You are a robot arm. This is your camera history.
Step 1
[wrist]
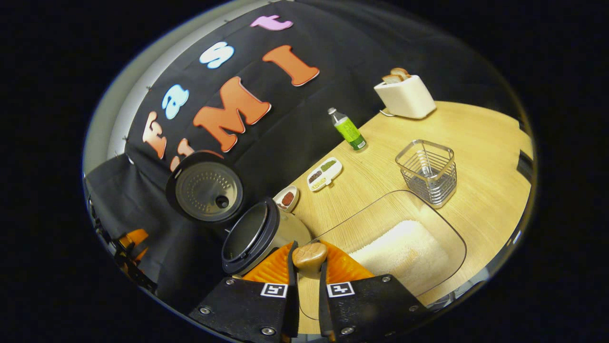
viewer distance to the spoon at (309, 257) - 9.9 centimeters.
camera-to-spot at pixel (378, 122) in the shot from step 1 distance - 65.4 centimeters.
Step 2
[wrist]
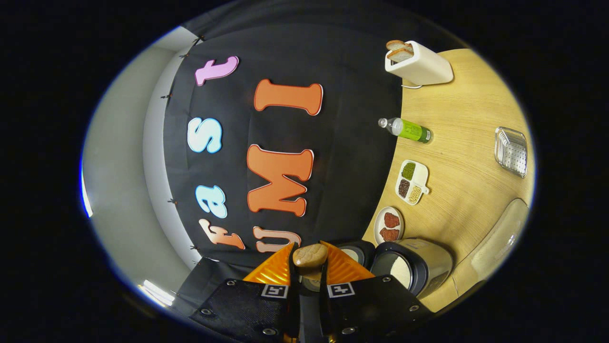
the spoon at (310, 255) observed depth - 10.4 centimeters.
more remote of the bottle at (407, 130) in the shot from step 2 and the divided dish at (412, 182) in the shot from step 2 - The divided dish.
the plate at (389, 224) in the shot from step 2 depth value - 57.9 centimeters.
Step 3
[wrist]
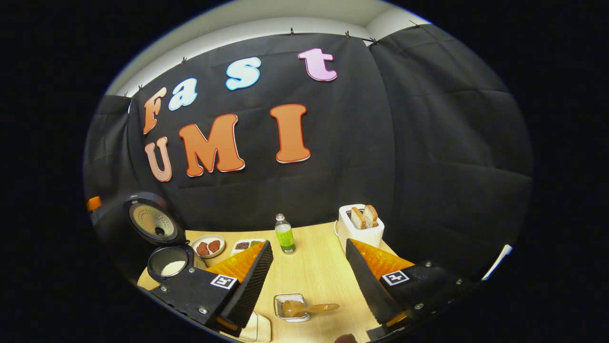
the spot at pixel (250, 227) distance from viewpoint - 80.4 centimeters.
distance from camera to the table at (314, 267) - 46.3 centimeters.
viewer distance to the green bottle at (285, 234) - 53.0 centimeters.
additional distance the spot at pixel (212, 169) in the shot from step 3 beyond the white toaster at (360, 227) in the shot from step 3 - 26.1 centimeters.
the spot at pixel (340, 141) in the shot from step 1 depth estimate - 80.3 centimeters.
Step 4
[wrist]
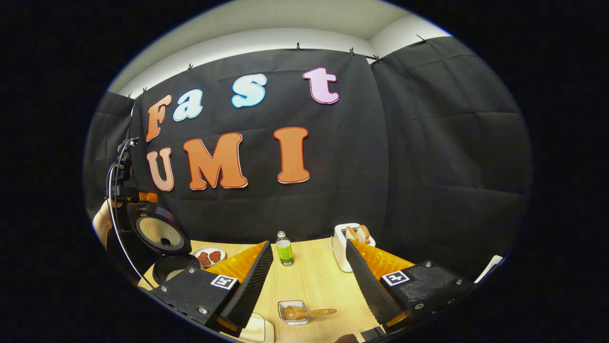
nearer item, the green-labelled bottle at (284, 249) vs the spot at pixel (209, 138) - The green-labelled bottle at (284, 249).
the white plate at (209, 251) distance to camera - 62.9 centimeters.
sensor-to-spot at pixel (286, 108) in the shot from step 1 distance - 69.3 centimeters.
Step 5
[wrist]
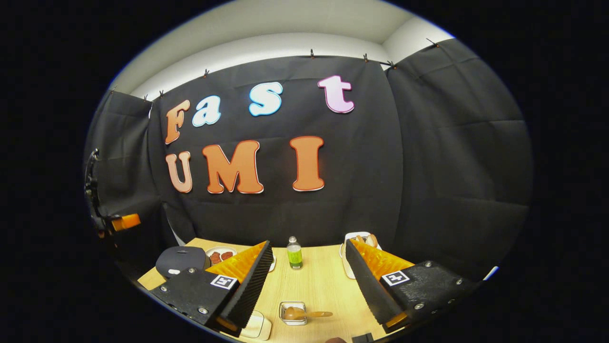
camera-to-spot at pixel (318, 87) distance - 72.8 centimeters.
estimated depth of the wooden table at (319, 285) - 46.3 centimeters.
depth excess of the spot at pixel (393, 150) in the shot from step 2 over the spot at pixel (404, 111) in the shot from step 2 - 13.5 centimeters.
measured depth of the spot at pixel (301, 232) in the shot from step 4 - 84.4 centimeters.
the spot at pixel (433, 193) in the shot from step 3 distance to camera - 53.0 centimeters.
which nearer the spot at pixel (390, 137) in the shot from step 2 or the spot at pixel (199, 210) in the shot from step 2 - The spot at pixel (390, 137) in the shot from step 2.
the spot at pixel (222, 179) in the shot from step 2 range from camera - 72.2 centimeters.
